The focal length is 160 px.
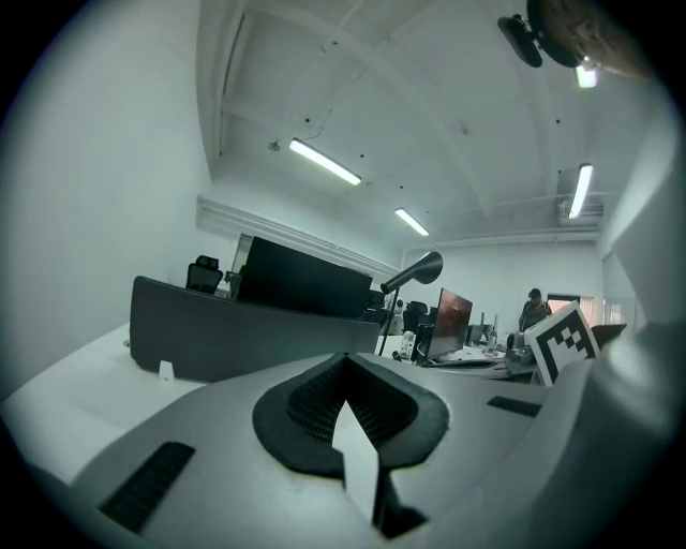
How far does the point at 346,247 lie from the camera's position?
3.725m

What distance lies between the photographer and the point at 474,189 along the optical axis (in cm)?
239.8

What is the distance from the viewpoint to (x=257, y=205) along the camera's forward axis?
2.844 metres

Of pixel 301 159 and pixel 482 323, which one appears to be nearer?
pixel 482 323

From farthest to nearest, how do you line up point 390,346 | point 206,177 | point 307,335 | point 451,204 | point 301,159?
point 451,204 > point 301,159 > point 206,177 > point 390,346 > point 307,335

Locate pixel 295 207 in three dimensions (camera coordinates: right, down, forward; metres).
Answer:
(-1.059, -1.416, 3.244)

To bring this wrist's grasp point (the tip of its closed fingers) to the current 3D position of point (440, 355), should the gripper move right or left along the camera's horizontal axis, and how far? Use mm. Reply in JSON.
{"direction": "right", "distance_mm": 524}

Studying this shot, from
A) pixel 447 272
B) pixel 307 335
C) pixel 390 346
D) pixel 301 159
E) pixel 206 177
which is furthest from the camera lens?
pixel 447 272

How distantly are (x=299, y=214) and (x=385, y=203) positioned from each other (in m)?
2.017

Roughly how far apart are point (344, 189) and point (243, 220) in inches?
88.54

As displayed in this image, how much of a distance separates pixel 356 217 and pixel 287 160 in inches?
82.68

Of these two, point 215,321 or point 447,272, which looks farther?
point 447,272

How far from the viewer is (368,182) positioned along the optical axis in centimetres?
312.1

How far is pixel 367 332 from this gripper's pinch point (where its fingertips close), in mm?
540

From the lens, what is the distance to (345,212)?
3.885 metres

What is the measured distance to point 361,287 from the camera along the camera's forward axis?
0.834 metres

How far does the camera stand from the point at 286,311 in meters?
0.456

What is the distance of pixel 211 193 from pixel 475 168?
4.741 m

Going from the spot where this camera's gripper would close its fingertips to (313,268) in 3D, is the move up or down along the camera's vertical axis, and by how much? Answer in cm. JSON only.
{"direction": "up", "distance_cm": 7.3}

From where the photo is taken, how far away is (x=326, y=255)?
145.38 inches

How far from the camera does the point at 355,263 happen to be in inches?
159.62

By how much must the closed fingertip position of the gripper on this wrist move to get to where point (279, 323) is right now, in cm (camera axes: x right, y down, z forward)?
(-19.5, 9.0, 32.3)

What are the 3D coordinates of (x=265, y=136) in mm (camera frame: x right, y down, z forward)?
(-1423, -2456, 2208)

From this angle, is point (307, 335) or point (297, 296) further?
point (297, 296)

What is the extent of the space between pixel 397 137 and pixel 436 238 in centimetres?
298.4

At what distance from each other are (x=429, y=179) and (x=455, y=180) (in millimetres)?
501

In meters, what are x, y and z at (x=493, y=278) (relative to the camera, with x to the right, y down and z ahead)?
(3.397, 0.113, 2.917)
